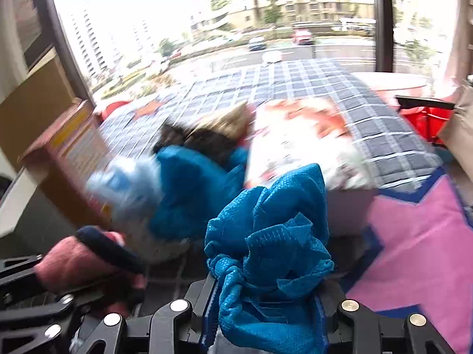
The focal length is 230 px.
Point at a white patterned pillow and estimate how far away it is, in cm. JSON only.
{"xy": [300, 138], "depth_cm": 18.6}
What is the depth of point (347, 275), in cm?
16.6
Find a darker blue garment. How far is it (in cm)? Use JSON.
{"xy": [188, 187], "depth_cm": 16.5}
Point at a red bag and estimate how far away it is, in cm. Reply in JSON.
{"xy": [427, 116], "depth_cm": 63.5}
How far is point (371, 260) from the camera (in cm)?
16.8
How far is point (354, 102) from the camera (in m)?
0.330
